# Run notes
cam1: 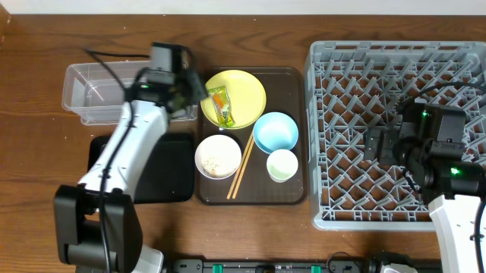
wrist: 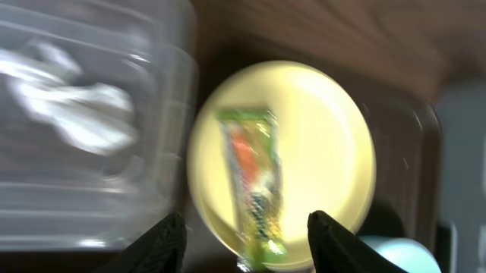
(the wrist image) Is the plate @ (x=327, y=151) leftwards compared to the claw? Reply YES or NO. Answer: NO
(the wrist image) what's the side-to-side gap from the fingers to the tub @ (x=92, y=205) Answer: left: 0.120 metres
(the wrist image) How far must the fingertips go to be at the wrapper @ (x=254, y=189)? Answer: 0.133 metres
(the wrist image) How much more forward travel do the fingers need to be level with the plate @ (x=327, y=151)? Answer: 0.154 metres
